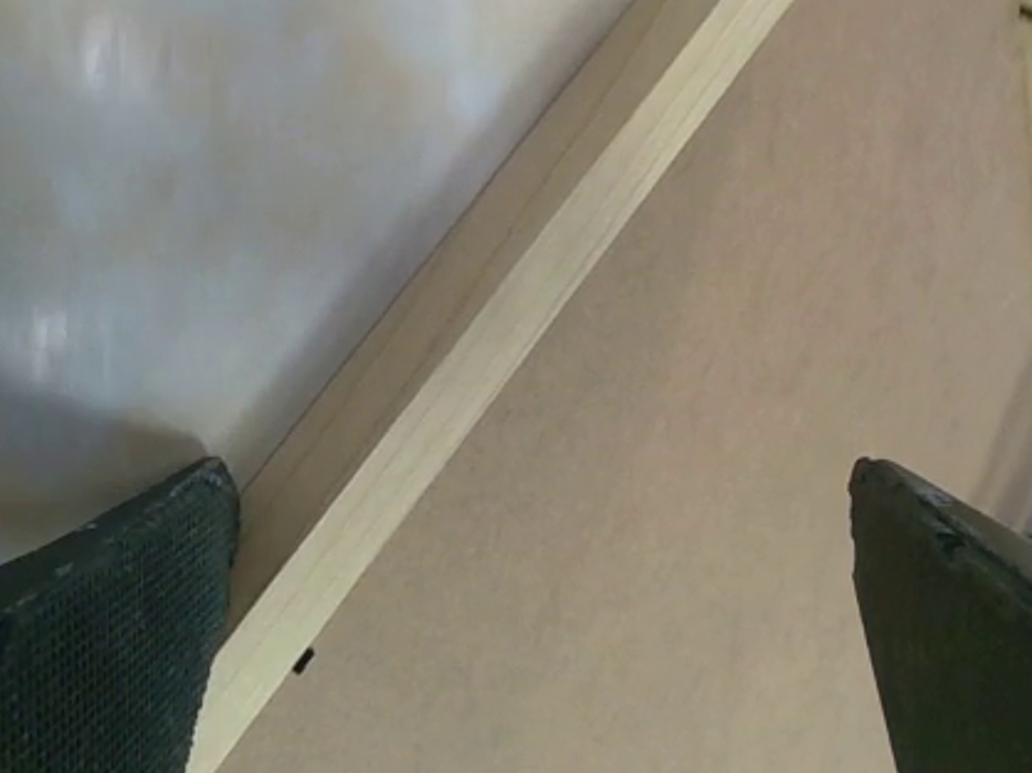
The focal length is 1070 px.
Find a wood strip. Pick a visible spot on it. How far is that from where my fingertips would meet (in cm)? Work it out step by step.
Where the fingertips would meet: at (538, 489), depth ≈ 14.9 cm
Wood strip: at (401, 406), depth ≈ 15.3 cm
Forward = object depth - fingertip depth = 15.3 - 14.9 = 0.4 cm
Right of the fingertips ≈ -2.0 cm
Down from the fingertips ≈ -1.1 cm
Straight-line distance = √(forward² + right² + down²) = √(0.4² + (-2.0)² + (-1.1)²) = 2.3 cm
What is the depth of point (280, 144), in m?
0.138
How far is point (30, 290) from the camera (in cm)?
12.1
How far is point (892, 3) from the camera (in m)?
0.229
